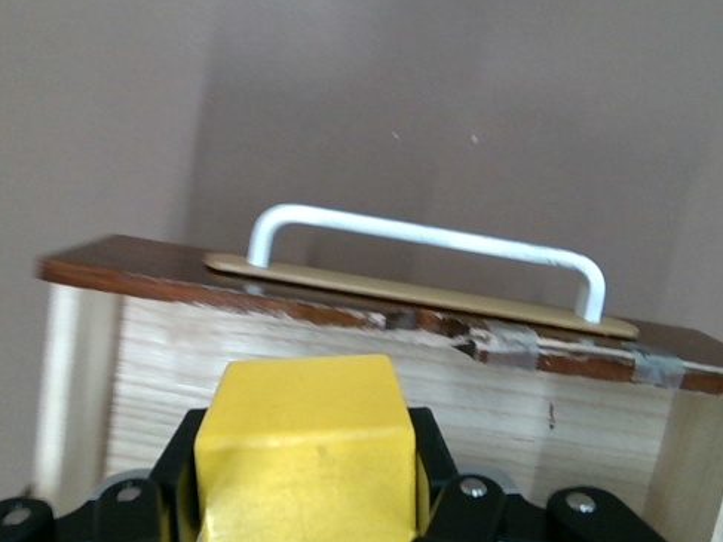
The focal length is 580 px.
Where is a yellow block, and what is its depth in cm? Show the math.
Position in the image: (306, 464)
Endpoints: (196, 467), (414, 467)
Apparent span = 414 - 196 = 218 px
Real span ≈ 4.8 cm
Distance from the camera = focal length · real span / apparent span = 580 · 4.8 / 218 = 12.8 cm
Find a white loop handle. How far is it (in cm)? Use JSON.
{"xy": [290, 214], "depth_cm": 26.1}
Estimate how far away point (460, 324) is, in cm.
24.6
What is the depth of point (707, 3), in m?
0.385
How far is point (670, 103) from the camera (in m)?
0.396
